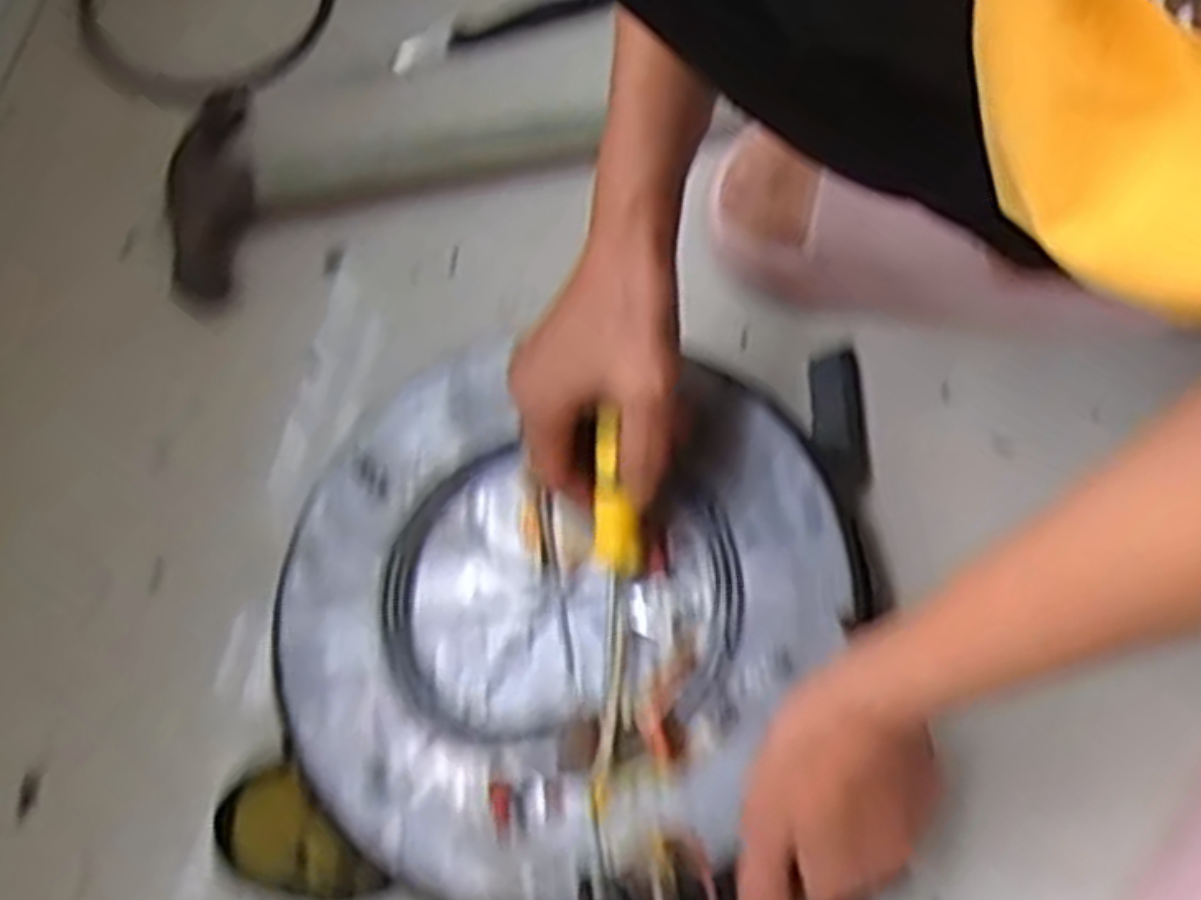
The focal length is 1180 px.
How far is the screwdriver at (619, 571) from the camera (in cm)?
50.5
